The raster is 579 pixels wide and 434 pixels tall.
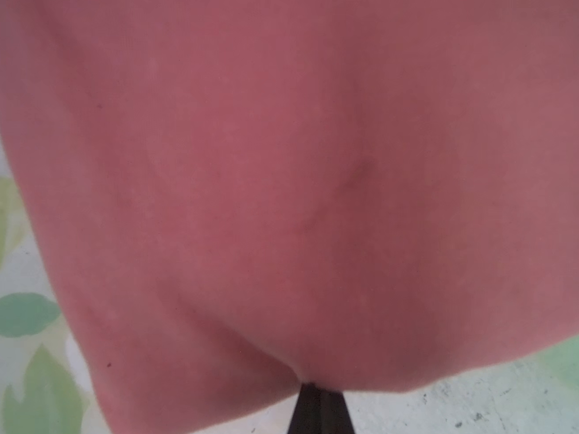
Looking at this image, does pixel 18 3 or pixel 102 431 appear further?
pixel 102 431

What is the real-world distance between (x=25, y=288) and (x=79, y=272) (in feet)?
0.073

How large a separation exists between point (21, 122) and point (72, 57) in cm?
2.8

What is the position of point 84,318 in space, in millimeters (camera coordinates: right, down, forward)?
(-75, 35, 120)

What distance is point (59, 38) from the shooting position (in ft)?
0.341

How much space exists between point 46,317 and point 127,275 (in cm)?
3.7

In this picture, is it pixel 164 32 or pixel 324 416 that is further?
pixel 164 32

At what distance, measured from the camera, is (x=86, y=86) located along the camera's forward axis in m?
0.106

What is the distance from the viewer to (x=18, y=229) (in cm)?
12.1

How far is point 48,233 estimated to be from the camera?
117mm

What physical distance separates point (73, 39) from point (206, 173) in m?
0.055

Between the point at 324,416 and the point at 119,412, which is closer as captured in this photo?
the point at 324,416

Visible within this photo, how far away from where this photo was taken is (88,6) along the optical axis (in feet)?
0.334

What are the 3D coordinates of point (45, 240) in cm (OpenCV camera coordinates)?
(-8.6, 0.8, 11.7)

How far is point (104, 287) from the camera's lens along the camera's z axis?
117 mm

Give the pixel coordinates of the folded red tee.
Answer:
(321,172)

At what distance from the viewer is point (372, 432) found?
0.139 metres

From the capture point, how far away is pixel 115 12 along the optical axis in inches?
4.00
